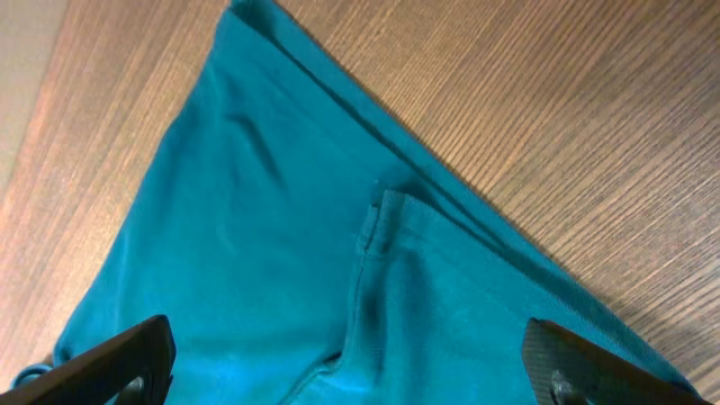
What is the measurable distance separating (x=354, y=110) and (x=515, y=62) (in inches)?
3.53

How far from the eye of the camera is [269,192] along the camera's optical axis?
24.7 centimetres

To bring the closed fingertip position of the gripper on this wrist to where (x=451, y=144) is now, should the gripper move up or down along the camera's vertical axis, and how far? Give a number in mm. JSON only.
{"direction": "up", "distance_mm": 65}

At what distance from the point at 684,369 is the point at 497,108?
0.473 feet

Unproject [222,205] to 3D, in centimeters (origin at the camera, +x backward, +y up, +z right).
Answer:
(-26.6, -0.3, -9.8)

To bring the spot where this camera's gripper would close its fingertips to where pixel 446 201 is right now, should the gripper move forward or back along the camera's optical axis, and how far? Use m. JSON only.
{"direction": "forward", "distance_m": 0.103}

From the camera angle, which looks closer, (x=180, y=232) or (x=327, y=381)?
(x=327, y=381)

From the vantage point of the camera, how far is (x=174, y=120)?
0.910ft

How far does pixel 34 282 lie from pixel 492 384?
453mm

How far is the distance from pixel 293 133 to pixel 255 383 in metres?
0.181

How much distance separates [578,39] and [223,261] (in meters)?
0.256

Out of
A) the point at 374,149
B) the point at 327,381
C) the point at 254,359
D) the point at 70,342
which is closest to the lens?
the point at 374,149

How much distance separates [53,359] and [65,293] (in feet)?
0.255

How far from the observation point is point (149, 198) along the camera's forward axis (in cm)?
29.7

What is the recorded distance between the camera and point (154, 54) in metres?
0.287

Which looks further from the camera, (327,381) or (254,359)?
(254,359)

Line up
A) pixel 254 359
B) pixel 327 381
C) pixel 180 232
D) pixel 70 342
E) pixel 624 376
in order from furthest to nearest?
pixel 70 342 > pixel 180 232 > pixel 254 359 > pixel 327 381 > pixel 624 376

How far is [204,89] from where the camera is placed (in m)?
0.262

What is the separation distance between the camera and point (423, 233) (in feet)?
0.665

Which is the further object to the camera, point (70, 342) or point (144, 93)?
point (70, 342)

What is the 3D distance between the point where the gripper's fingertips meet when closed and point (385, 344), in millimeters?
134

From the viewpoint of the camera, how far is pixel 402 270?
21.1cm

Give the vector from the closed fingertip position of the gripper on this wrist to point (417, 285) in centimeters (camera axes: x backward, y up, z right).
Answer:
(-11.2, -1.3, 3.5)

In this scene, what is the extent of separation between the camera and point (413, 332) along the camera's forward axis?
0.210 metres

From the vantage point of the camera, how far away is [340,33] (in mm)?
219

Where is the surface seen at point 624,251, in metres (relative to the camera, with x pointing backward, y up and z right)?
(-0.166, -0.023, 0.123)

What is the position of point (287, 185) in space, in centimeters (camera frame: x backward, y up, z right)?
(-24.1, 1.1, -4.6)
